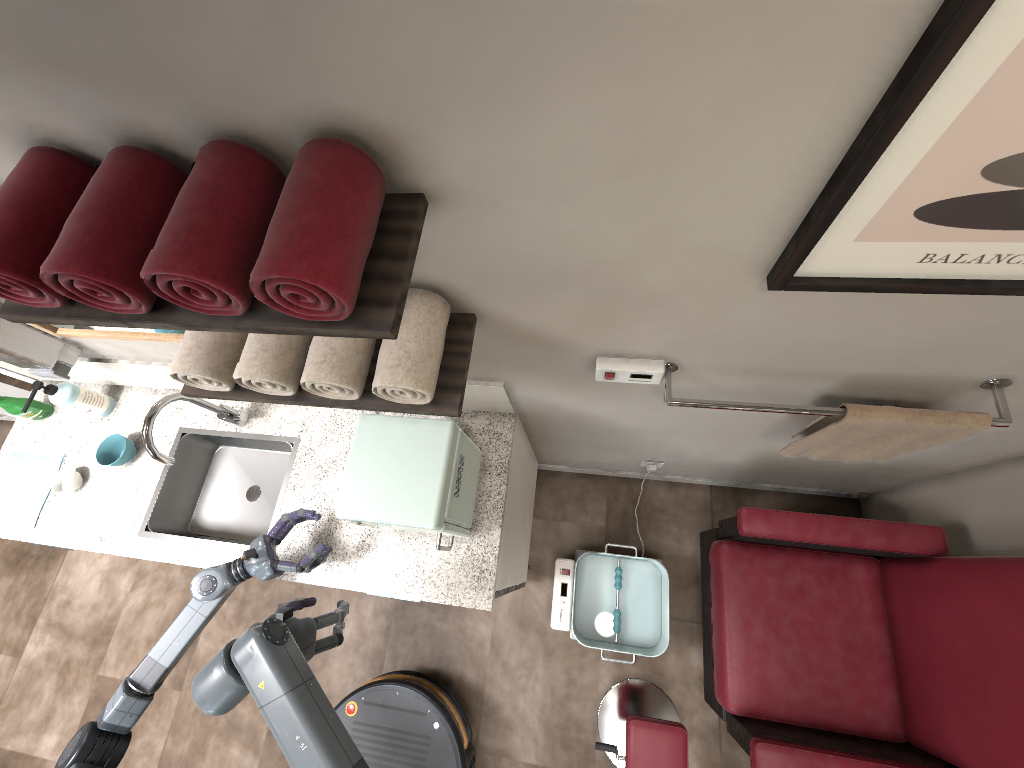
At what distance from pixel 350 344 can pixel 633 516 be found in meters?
1.657

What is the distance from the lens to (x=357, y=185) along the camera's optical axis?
49.1cm

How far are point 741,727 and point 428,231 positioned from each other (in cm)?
159.8

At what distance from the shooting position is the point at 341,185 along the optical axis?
1.574ft

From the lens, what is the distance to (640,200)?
545mm

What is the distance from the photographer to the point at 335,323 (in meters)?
0.519

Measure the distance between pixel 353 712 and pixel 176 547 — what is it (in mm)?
893

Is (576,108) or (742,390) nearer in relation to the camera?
(576,108)

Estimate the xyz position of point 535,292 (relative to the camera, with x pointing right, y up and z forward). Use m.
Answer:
(0.039, 0.154, 0.761)

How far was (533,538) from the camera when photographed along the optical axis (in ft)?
6.784

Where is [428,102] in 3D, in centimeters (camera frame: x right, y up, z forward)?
(-8.4, 28.4, 45.8)

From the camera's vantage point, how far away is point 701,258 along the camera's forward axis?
0.631 metres

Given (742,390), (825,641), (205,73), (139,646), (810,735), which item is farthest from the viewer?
(139,646)

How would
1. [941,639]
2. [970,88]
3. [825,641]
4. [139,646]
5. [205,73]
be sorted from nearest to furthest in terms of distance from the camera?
[970,88] < [205,73] < [941,639] < [825,641] < [139,646]

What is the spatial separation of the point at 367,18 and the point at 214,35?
0.506ft

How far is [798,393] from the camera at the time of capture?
1020 mm

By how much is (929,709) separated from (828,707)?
0.770ft

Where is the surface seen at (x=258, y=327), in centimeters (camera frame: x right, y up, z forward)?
(-29.9, 6.7, 53.5)

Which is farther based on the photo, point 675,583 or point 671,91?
point 675,583

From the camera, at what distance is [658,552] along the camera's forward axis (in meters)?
1.974

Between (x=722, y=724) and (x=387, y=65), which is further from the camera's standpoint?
(x=722, y=724)

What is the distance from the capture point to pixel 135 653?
6.984 feet

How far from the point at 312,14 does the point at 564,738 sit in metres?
2.233
